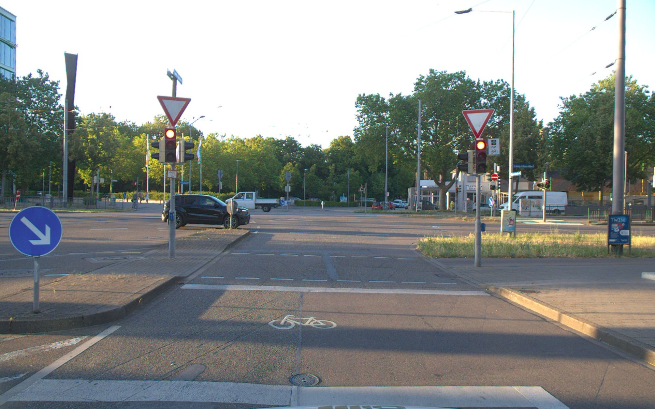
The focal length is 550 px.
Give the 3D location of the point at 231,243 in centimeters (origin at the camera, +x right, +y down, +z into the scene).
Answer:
(-324, 129, 1760)

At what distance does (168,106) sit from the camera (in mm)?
13828

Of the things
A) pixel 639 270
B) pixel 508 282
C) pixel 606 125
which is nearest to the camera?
pixel 508 282

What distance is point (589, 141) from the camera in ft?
197

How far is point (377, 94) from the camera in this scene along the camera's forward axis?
68.9 m

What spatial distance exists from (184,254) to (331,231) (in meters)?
12.0

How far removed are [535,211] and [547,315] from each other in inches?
1701

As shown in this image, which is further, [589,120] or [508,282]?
[589,120]

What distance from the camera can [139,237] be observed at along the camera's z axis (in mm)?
21337

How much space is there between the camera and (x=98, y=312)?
6.93 m

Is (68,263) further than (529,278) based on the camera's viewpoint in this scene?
Yes

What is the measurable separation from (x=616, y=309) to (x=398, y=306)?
10.1 feet

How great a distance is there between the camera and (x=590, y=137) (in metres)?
60.0

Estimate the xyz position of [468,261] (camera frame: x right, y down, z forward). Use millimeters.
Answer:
(3748, 1595, 15209)

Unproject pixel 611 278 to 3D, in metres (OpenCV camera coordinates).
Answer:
(5.66, 1.50, 11.20)

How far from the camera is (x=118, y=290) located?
8.43 meters

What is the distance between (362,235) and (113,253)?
11742 mm

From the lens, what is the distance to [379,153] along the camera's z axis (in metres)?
66.0

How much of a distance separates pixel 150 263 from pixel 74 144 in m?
51.8

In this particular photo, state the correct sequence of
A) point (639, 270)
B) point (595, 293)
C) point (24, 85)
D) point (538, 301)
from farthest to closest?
point (24, 85) > point (639, 270) > point (595, 293) > point (538, 301)

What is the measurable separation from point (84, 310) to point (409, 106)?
6385 centimetres

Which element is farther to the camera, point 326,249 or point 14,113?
point 14,113

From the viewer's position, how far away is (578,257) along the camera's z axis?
54.0 feet
